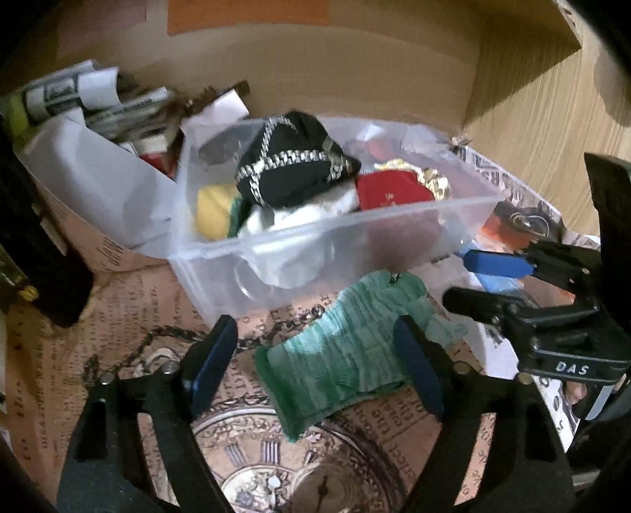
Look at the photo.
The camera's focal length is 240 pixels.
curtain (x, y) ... No curtain in view.
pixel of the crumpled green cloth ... [348, 347]
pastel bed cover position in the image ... Not in frame.
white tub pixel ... [223, 276]
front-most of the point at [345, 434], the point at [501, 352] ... The point at [345, 434].
